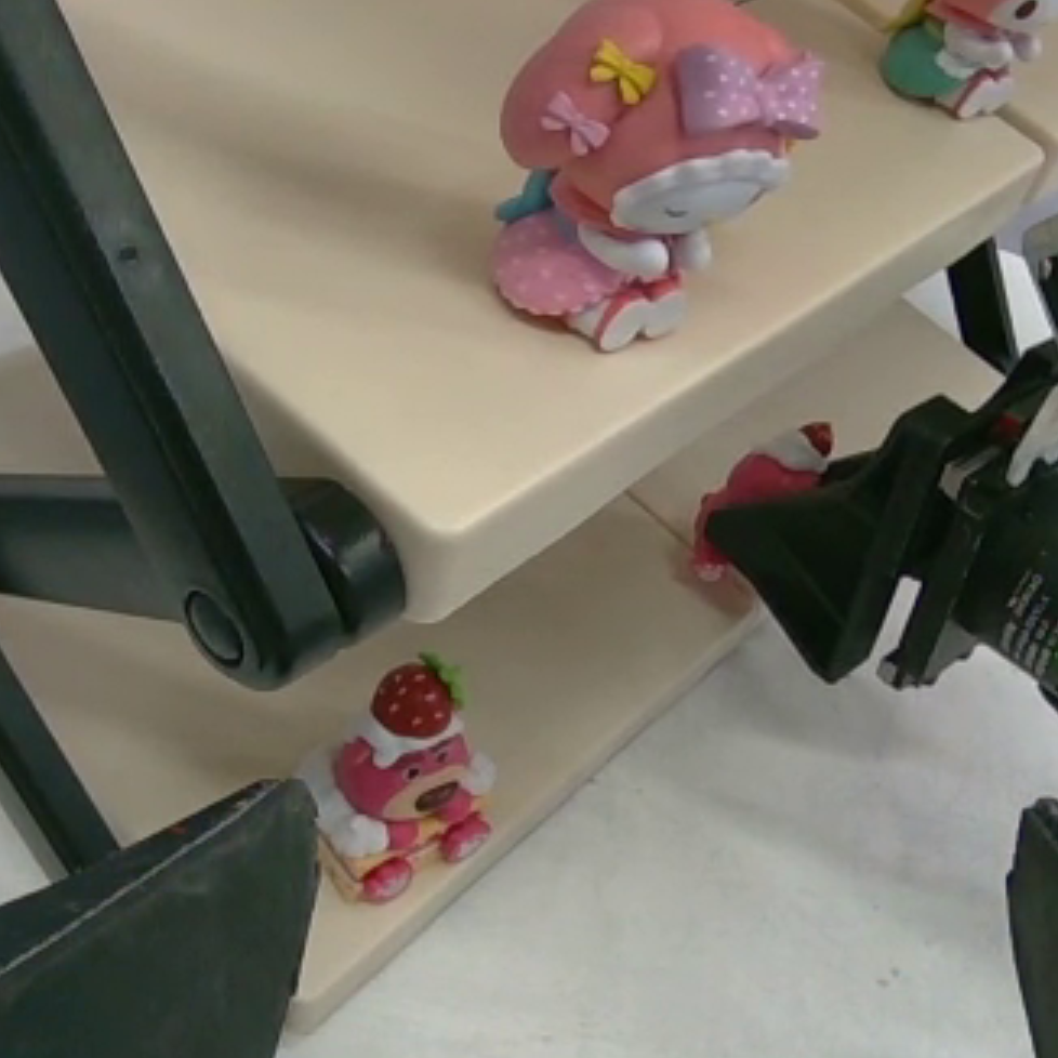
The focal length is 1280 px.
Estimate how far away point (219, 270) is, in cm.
21.1
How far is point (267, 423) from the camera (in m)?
0.20
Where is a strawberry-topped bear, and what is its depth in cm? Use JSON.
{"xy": [400, 790], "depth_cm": 34.5}
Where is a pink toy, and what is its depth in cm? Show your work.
Pixel: (653, 121)
Endpoints: (524, 310), (736, 7)
Size in the image = √((736 - 524)² + (310 - 7)²) = 370 px
Real size ≈ 6.0 cm
Distance = focal length · real size / size in the image = 1280 · 6.0 / 370 = 20.8 cm
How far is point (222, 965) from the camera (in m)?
0.12
